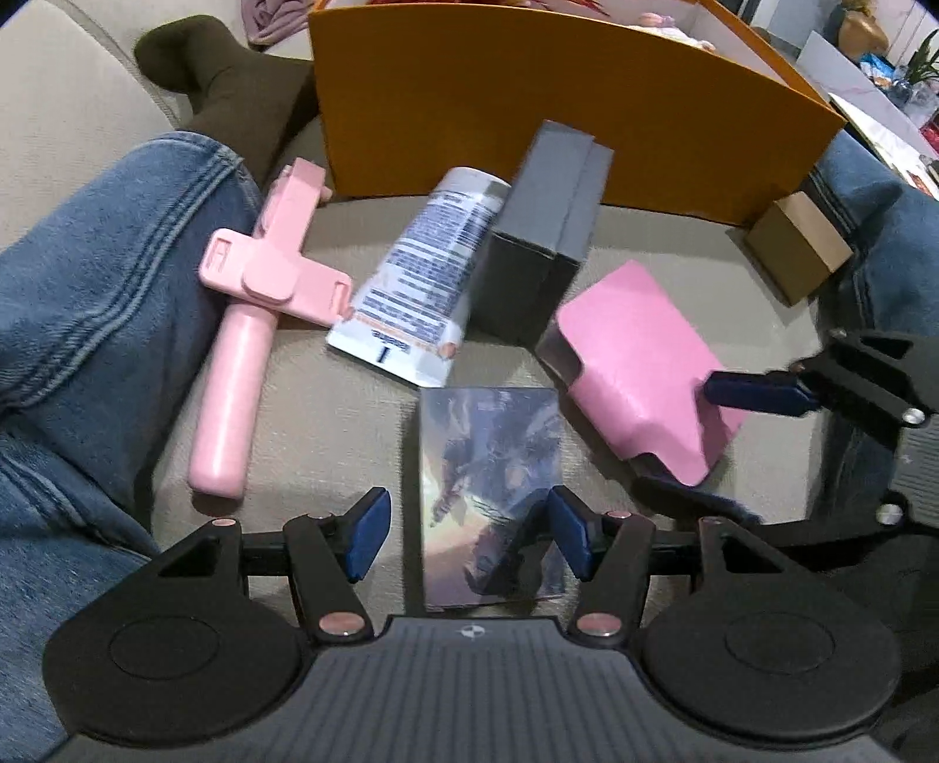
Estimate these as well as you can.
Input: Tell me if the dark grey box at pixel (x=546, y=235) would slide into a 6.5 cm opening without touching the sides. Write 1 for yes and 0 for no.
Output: 1
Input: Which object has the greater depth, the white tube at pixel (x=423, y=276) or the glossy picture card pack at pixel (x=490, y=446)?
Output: It would be the white tube.
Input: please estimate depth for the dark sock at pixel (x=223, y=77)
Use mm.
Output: That's 235 mm.
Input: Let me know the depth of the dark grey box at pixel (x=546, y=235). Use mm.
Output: Looks like 139 mm.
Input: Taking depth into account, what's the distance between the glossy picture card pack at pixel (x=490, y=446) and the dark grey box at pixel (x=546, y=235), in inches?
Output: ~3.2 in
